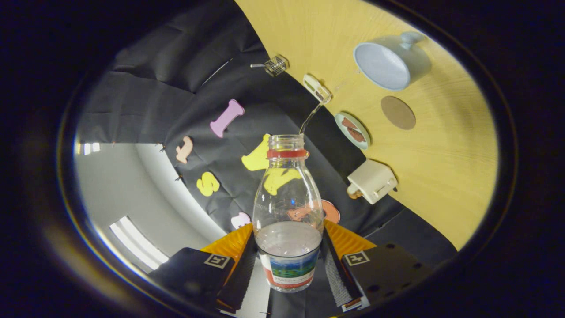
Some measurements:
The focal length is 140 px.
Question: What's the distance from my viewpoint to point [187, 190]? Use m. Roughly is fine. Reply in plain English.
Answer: Point [187, 190] has a depth from the camera of 1.25m.

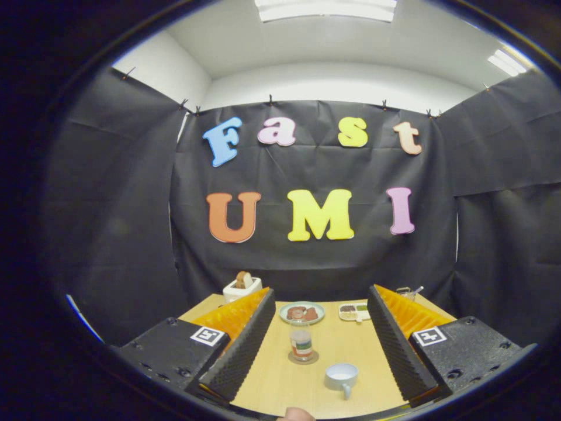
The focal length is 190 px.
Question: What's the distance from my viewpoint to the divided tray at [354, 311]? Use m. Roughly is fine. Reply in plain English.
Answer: The divided tray at [354, 311] has a depth from the camera of 0.67m.

